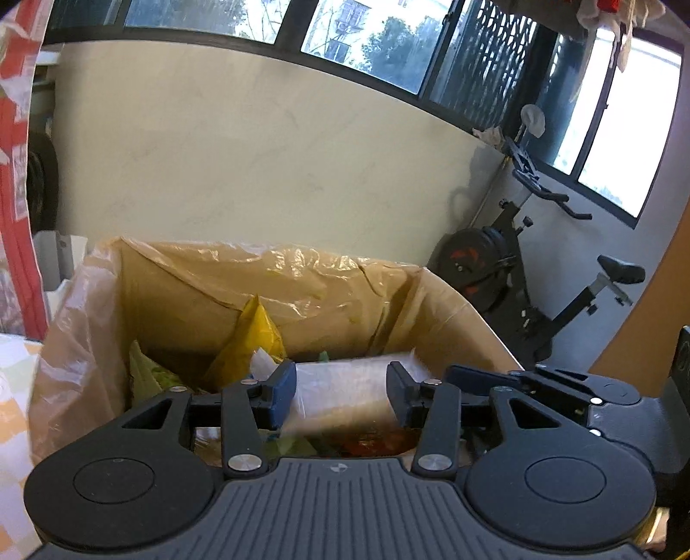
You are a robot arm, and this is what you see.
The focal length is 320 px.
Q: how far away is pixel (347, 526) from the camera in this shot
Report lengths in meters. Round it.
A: The camera is 0.04 metres from pixel (347, 526).
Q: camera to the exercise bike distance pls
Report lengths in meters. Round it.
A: It's 1.40 metres away.
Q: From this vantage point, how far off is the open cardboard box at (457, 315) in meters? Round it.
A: About 0.27 metres from the camera.
